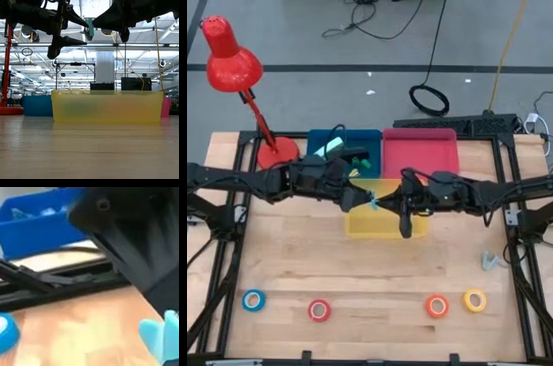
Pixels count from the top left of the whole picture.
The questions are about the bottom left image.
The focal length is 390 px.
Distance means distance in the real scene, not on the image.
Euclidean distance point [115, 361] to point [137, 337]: 4 cm
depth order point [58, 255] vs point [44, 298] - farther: Point [58, 255]
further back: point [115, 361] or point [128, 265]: Point [115, 361]
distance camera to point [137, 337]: 43 cm
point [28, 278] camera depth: 56 cm
